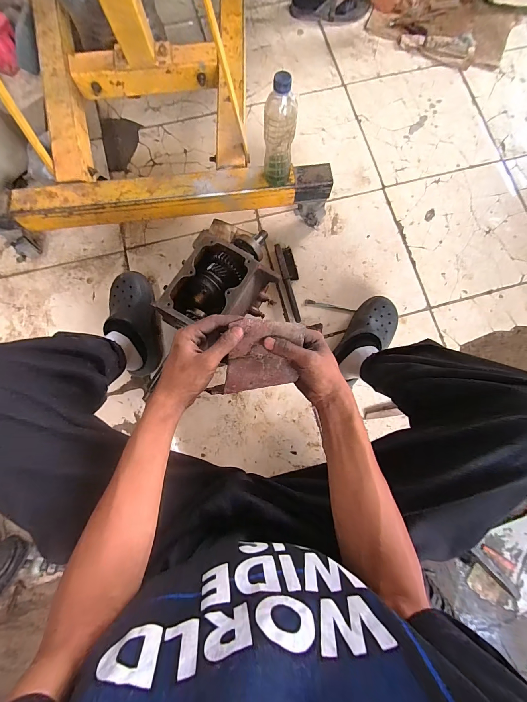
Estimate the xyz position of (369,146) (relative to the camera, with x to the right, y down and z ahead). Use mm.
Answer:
(335, -647, 977)

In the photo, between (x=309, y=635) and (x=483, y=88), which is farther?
(x=483, y=88)

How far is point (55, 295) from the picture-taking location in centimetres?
86.5

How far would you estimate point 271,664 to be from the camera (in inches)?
8.39

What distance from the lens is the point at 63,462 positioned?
15.39 inches

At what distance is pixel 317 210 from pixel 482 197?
0.54 metres

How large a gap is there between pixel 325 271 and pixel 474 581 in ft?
2.80

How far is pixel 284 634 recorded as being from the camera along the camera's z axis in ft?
0.77

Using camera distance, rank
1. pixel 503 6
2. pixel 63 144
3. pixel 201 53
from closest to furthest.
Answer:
pixel 63 144 < pixel 201 53 < pixel 503 6

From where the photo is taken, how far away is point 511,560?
741 millimetres

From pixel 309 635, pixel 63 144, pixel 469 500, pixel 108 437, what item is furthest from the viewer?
pixel 63 144

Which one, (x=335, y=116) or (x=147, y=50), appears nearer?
(x=147, y=50)

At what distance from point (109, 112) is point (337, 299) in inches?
37.81

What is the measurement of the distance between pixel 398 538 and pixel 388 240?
2.697 feet

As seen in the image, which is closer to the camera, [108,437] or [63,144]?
[108,437]

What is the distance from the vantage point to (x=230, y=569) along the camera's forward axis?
0.997ft

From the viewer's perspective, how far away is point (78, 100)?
83.9 centimetres

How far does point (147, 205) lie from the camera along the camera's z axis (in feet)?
2.49

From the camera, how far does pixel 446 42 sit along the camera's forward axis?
1.04 meters

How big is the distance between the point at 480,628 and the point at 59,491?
947 mm

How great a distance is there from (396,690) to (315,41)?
153.6 centimetres

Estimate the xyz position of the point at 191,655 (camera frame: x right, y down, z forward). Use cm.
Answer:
(-5.2, 22.2, 22.5)

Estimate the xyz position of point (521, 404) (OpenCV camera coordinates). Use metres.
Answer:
(0.295, 0.062, 0.353)
